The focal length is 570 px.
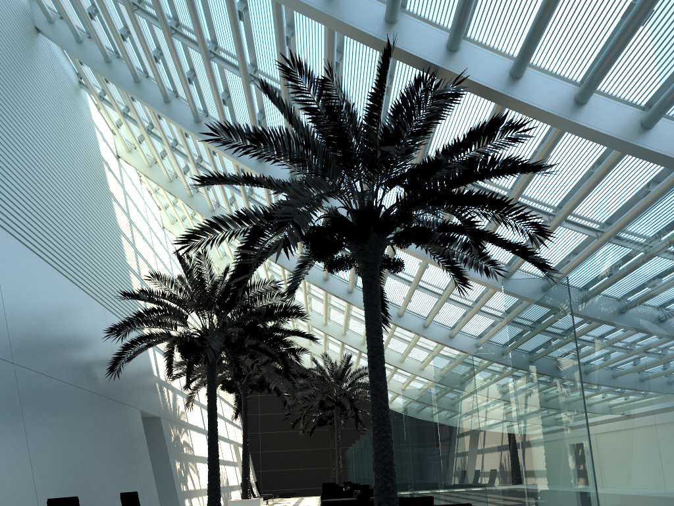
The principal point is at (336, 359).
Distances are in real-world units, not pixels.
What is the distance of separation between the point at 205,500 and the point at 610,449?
59.1ft

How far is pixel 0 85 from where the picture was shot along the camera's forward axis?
11447 millimetres

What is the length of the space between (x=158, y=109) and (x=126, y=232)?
220 inches

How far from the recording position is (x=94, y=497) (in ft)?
34.8

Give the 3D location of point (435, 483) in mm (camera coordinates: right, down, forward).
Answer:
(1653, 2071, 9642)

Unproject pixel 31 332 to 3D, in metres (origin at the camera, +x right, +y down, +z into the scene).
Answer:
(-5.24, -0.47, 9.86)

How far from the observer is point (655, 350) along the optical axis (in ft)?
10.8

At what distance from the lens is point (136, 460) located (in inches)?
538

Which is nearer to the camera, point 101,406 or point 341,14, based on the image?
point 341,14

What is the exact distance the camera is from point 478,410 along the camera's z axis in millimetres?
7030

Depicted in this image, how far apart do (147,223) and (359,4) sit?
1713cm

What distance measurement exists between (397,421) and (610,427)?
8885mm

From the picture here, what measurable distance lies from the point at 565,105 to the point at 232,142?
4578 millimetres

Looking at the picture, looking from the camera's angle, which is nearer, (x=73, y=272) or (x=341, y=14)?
(x=341, y=14)

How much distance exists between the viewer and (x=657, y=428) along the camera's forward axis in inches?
130

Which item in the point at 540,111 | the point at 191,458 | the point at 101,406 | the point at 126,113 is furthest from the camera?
the point at 191,458

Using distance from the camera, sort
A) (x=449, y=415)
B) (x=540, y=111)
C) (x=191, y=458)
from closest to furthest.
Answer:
(x=449, y=415) → (x=540, y=111) → (x=191, y=458)

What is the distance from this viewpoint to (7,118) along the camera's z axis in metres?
11.3

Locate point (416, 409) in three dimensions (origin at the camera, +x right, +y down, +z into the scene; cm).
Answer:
(137, 85, 988)

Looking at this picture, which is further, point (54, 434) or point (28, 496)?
point (54, 434)

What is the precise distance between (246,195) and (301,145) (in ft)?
35.2

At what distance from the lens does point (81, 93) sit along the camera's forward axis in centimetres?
1797

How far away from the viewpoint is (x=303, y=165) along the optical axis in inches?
286
